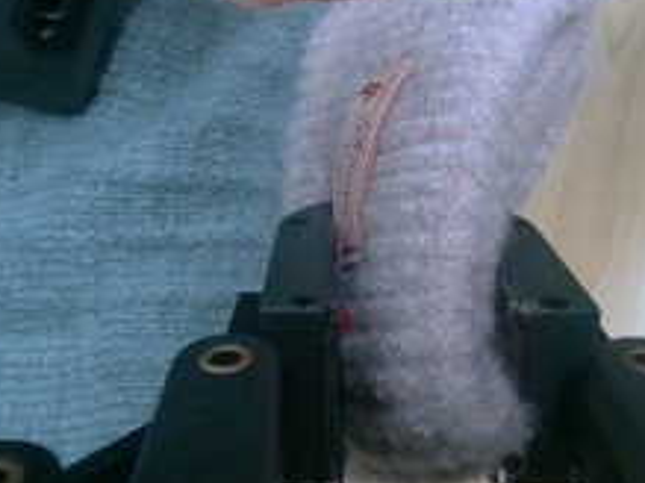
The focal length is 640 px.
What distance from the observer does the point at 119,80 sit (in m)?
0.122

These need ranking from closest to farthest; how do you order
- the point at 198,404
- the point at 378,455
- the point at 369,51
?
1. the point at 198,404
2. the point at 378,455
3. the point at 369,51

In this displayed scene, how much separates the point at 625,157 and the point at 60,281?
0.226m

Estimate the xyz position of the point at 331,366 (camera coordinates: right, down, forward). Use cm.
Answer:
(0.1, 1.5, 7.6)

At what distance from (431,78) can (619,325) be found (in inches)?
6.93

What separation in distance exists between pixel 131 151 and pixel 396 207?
0.058 meters

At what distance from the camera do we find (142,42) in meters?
0.122

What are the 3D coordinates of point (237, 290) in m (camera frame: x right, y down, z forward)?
(-0.015, 0.009, 0.117)

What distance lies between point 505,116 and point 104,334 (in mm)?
80

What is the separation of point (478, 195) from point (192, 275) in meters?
0.057

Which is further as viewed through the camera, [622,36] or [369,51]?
[622,36]

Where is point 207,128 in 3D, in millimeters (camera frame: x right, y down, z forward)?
(-22, -22, 124)

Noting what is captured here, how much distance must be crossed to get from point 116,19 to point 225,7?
0.024 meters

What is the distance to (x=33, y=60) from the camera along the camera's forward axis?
122 millimetres

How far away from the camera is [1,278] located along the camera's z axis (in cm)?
12.2

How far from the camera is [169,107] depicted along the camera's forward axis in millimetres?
127

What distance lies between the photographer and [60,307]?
0.398 ft

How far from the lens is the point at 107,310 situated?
11.9cm

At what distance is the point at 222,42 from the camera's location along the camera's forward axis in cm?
13.1

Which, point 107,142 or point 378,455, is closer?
point 378,455

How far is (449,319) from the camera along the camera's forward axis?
0.081 m

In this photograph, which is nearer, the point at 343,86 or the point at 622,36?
the point at 343,86

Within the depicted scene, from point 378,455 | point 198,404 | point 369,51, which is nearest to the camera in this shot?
point 198,404
